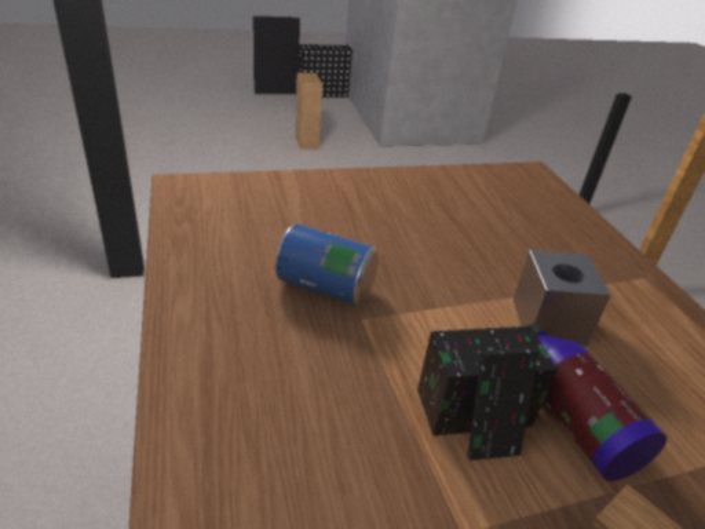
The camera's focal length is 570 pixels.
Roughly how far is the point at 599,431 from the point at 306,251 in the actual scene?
Approx. 14.0 inches
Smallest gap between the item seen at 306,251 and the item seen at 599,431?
Approx. 7.1 inches
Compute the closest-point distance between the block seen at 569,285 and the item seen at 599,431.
Approx. 0.6 inches
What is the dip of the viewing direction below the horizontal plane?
Approx. 36°
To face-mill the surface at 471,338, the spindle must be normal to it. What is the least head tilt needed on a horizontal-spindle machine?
Approx. 90°
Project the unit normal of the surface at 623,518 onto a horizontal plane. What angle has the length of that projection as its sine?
Approx. 0°
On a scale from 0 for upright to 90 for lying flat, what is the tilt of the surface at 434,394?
Approx. 0°
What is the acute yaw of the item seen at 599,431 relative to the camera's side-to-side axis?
Approx. 70°
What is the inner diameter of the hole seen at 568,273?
Approx. 1.4 inches
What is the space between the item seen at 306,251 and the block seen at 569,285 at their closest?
Approx. 7.0 inches
